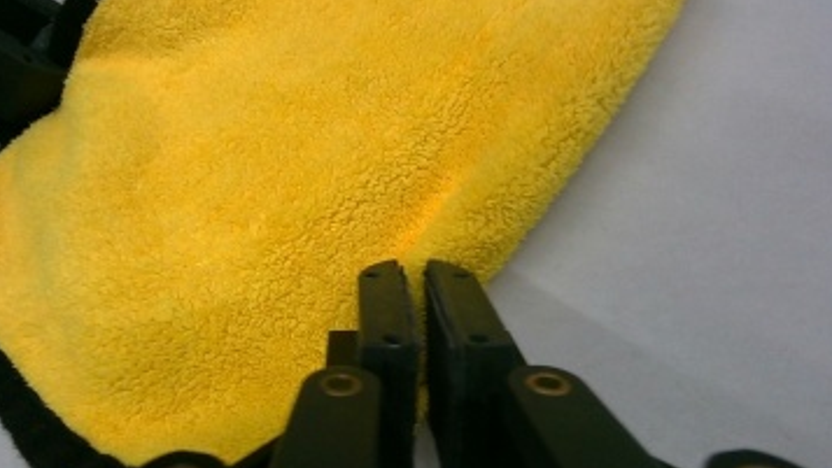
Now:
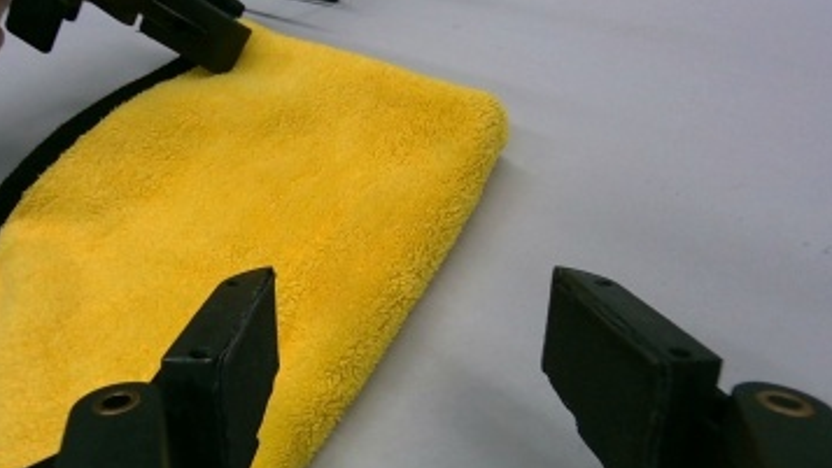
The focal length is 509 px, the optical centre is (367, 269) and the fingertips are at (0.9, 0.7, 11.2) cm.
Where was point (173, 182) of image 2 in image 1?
[260, 5]
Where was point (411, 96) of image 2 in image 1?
out of view
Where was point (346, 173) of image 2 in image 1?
out of view
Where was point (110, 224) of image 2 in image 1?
[189, 58]
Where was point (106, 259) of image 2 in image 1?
[186, 95]
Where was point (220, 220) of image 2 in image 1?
[327, 47]
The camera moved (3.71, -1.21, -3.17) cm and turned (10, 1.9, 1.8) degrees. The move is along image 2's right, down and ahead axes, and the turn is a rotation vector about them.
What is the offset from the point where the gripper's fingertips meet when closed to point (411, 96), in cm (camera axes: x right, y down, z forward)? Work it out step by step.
In image 1: out of view, so can't triangulate
Estimated depth: about 18.7 cm
Right of the camera = (x - centre x) * depth / focal length = (411 - 367) * 18.7 / 509 = 1.6 cm
Down from the camera = (y - centre y) * depth / focal length = (96 - 269) * 18.7 / 509 = -6.4 cm
Offset = (right, down, depth) - fingertips = (1.6, -6.4, 18.7) - (0.9, 0.7, 11.2) = (0.7, -7.1, 7.5) cm
Between the fingers? no
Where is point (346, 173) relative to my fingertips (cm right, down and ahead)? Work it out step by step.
In image 1: out of view, so can't triangulate
Estimated depth: about 18.2 cm
Right of the camera = (x - centre x) * depth / focal length = (346 - 367) * 18.2 / 509 = -0.8 cm
Down from the camera = (y - centre y) * depth / focal length = (173 - 269) * 18.2 / 509 = -3.4 cm
Offset = (right, down, depth) - fingertips = (-0.8, -3.4, 18.2) - (0.9, 0.7, 11.2) = (-1.7, -4.1, 7.0) cm
Between the fingers? no
